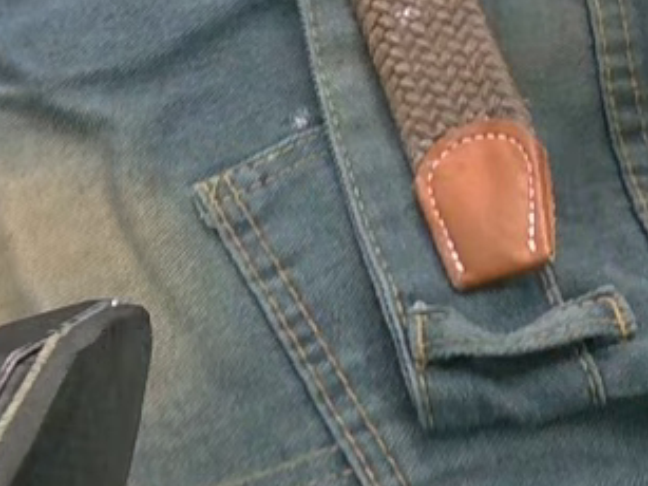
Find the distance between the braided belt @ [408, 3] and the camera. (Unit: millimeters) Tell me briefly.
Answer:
The braided belt @ [408, 3] lies at roughly 205 millimeters from the camera.
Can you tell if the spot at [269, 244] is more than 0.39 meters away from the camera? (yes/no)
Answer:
no
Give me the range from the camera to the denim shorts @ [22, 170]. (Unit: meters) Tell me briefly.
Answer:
Along the camera's viewing axis, the denim shorts @ [22, 170] is 0.185 meters out.
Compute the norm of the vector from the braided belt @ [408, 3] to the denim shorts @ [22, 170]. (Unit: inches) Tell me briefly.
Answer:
Measured in 3D, the distance from the braided belt @ [408, 3] to the denim shorts @ [22, 170] is 3.9 inches.
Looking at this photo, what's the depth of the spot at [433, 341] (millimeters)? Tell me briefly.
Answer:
From the lens, the spot at [433, 341] is about 172 millimeters away.
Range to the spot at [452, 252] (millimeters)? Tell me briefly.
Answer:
Relative to the camera, the spot at [452, 252] sits at a depth of 182 millimeters.
